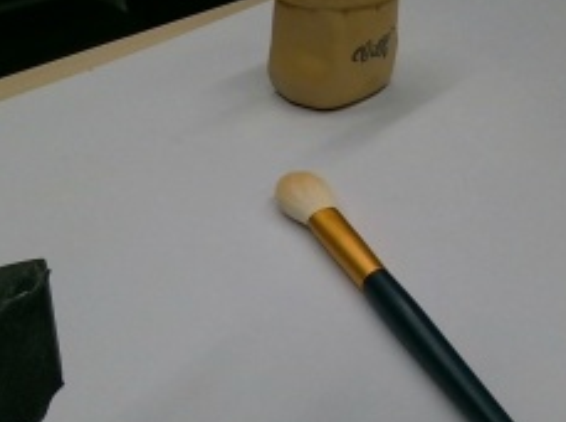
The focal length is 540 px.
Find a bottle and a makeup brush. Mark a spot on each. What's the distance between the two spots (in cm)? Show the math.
Bottle: at (334, 28), depth ≈ 30.3 cm
Makeup brush: at (305, 196), depth ≈ 24.3 cm
Difference in the image plane ≈ 10.6 cm
Depth difference = 30.3 - 24.3 = 6.0 cm
Straight-line distance = √(difference in the image plane² + depth difference²) = √(10.6² + 6.0²) = 12.2 cm
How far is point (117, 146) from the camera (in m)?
0.31
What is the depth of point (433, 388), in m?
0.18
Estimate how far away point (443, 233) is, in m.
0.24
